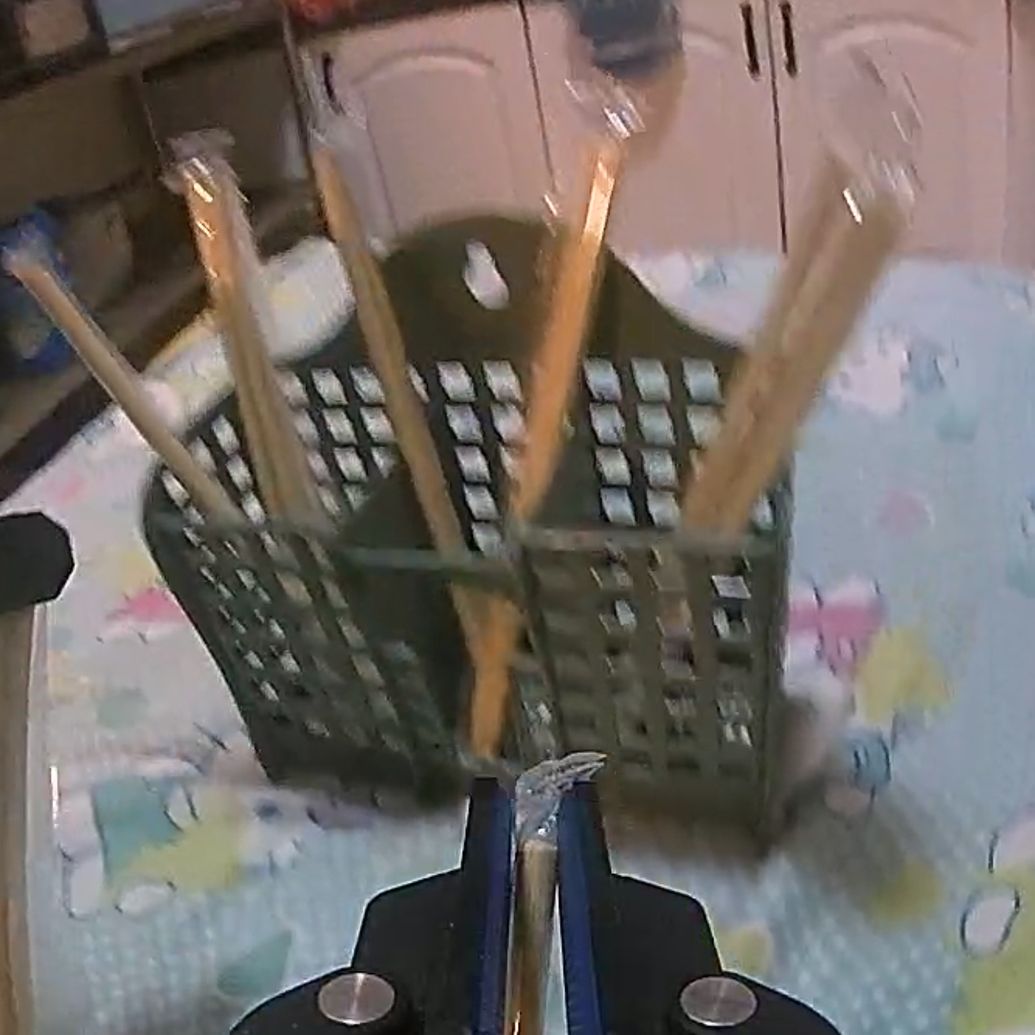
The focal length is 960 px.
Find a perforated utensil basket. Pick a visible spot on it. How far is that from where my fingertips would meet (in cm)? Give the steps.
Where the fingertips would meet: at (540, 841), depth ≈ 12.9 cm
Perforated utensil basket: at (647, 660), depth ≈ 24.1 cm
Ahead = object depth − fingertip depth = 24.1 − 12.9 = 11.2 cm
Right of the fingertips ≈ 2.8 cm
Down from the fingertips ≈ -1.6 cm
Total distance = √(ahead² + right² + down²) = √(11.2² + 2.8² + (-1.6)²) = 11.7 cm
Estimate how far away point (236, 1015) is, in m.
0.245
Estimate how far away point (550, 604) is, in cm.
23.7
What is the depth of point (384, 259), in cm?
26.4
